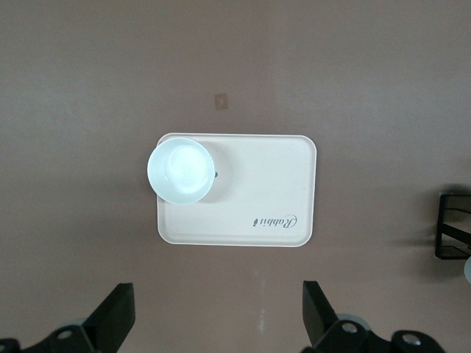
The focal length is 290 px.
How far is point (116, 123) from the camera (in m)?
0.55
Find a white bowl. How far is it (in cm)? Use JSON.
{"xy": [180, 165], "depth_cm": 54.0}
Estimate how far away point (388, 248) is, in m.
0.57
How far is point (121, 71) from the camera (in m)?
0.54
